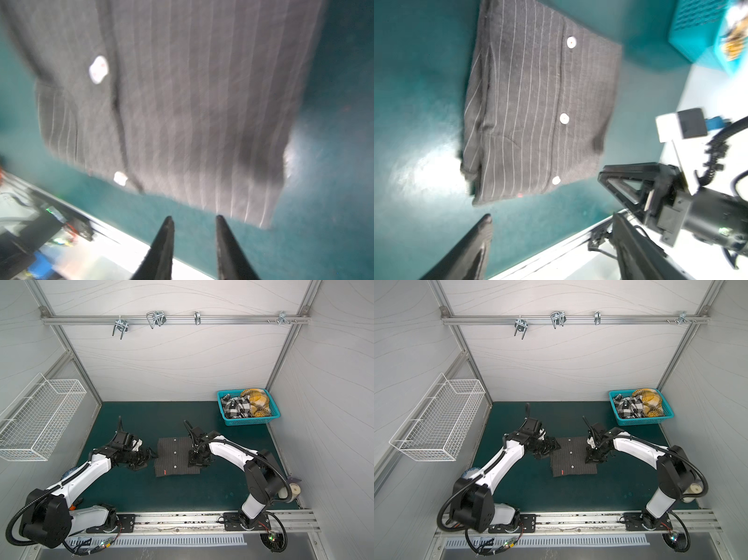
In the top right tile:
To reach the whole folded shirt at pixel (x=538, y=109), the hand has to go left.
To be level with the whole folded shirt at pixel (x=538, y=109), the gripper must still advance 13 centimeters.
